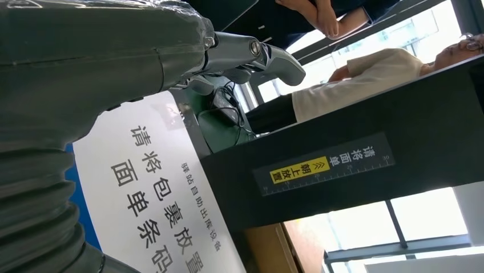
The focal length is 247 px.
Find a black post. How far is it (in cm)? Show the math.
Pixel: (354, 164)
Endpoints: (342, 109), (376, 201)
Apparent span = √((376 - 342)² + (201 - 109)²) = 98 px
Physical span ≈ 13.7 cm
Depth = focal length × physical span / apparent span = 247 × 13.7 / 98 = 34.5 cm
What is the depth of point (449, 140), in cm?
29.8
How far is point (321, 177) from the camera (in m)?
0.364
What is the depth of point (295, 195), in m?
0.385
